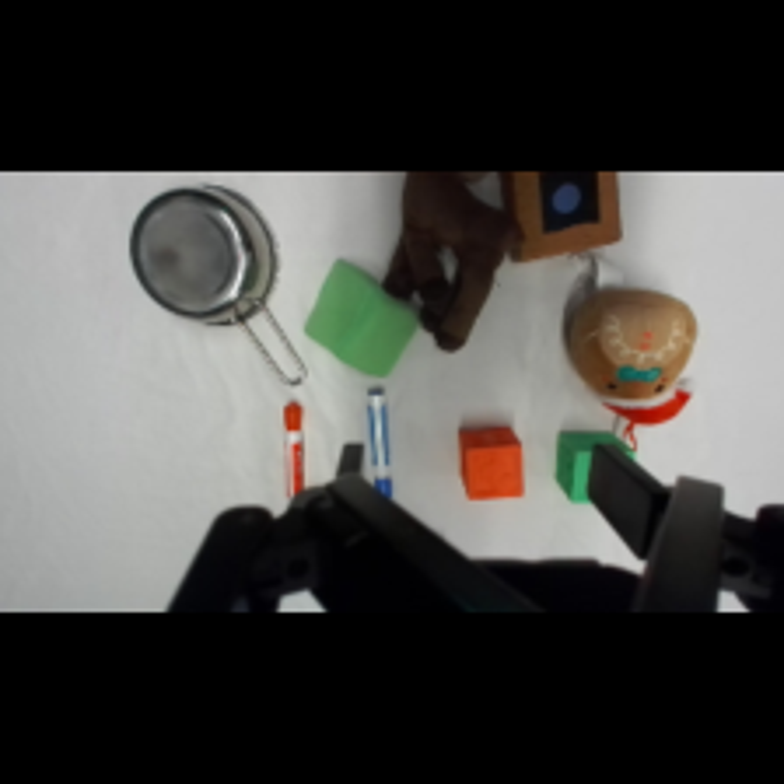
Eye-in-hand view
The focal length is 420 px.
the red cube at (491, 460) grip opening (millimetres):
59
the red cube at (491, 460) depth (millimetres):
423
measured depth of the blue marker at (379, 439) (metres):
0.454
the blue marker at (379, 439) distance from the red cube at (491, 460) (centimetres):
11.8
